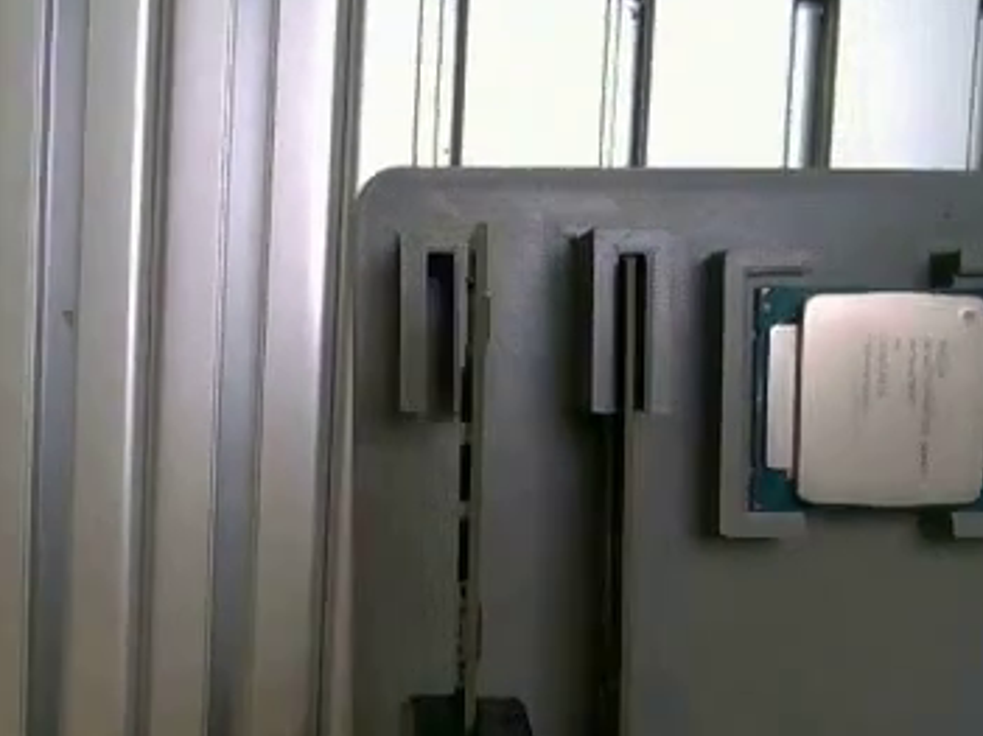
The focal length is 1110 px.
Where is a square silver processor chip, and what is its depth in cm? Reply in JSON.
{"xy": [894, 365], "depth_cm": 21.4}
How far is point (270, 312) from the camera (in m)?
0.235
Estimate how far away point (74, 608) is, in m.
0.238
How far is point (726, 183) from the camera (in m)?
0.227
